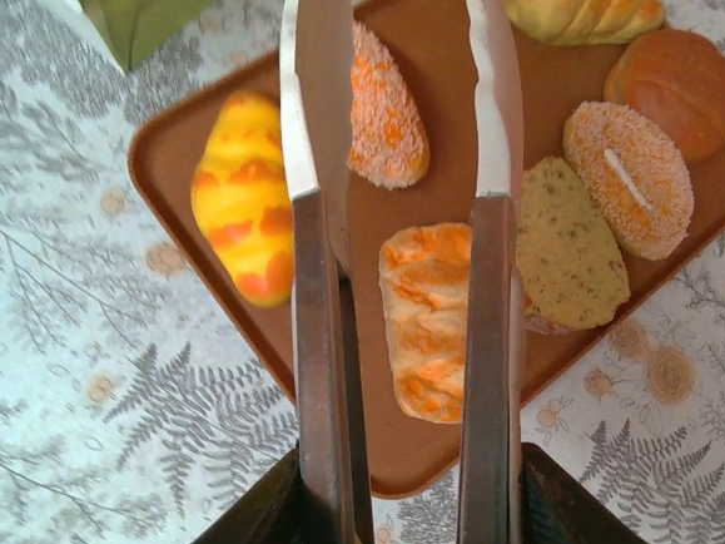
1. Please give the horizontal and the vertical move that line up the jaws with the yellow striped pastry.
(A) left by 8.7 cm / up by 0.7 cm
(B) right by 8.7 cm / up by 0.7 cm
A
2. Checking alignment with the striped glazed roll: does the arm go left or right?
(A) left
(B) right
B
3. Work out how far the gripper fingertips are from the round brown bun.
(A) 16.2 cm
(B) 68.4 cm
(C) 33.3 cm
C
